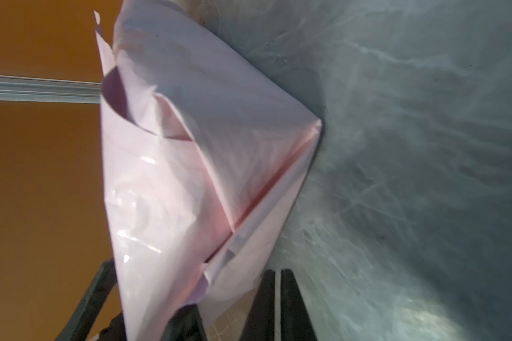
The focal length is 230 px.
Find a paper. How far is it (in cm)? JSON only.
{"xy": [211, 139], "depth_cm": 7.5}
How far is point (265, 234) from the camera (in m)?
0.126
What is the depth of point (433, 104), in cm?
7.8
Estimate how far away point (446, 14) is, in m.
0.073
